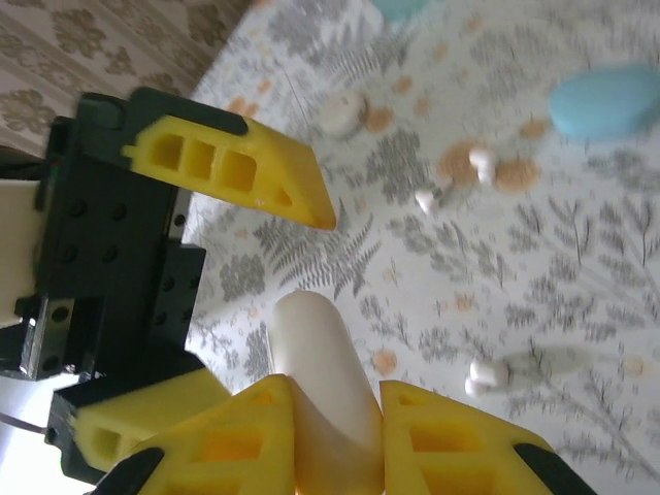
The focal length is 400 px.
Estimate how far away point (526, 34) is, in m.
0.322
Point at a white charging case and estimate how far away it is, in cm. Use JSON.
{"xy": [309, 345], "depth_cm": 9.5}
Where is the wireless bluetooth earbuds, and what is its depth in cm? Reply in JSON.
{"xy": [482, 158], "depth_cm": 28.9}
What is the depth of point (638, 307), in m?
0.215
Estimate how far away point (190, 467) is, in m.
0.058
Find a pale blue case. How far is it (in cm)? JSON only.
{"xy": [608, 103], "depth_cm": 23.8}
